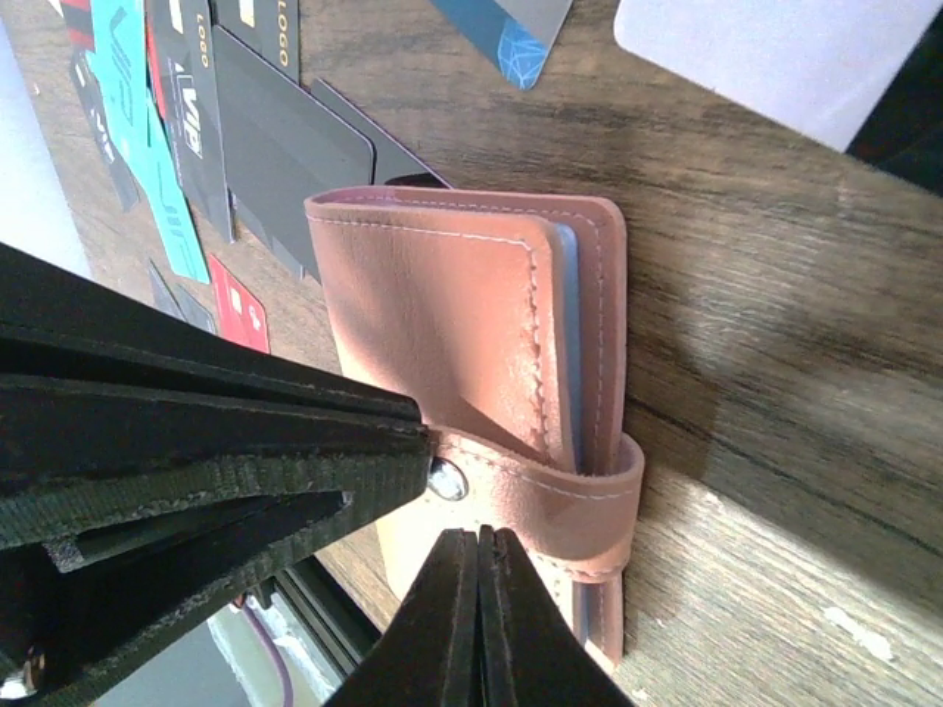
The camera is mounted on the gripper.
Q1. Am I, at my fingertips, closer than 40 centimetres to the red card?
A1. Yes.

